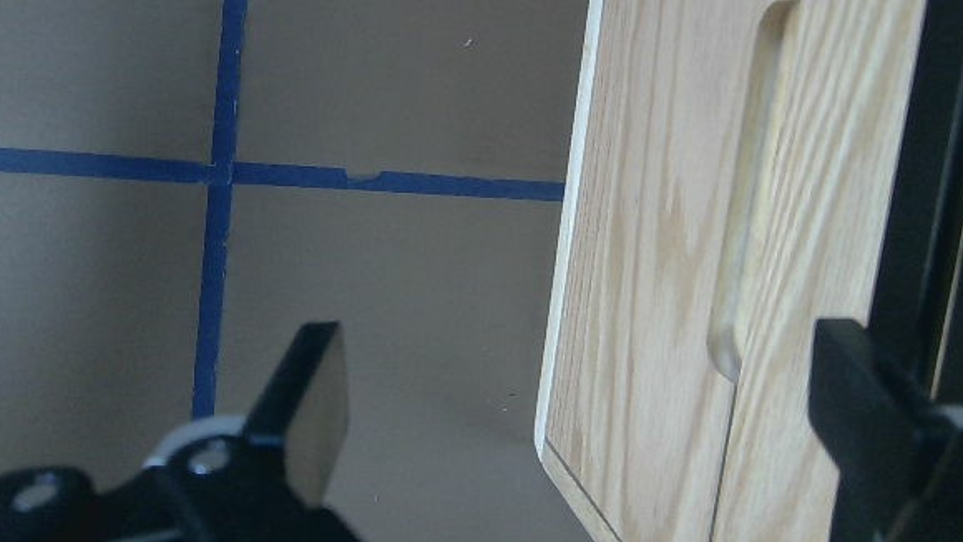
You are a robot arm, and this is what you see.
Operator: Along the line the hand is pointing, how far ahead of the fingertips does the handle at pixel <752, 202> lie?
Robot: About 8.9 centimeters
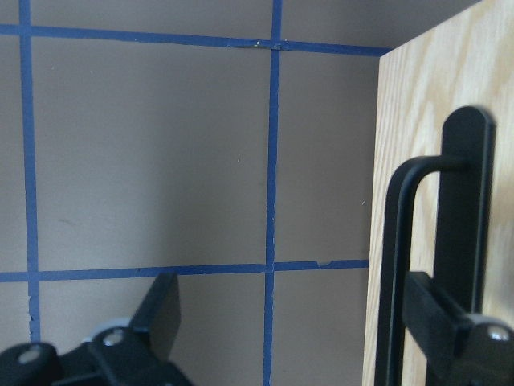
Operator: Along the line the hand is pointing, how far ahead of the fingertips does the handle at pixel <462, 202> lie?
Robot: About 5.5 centimeters
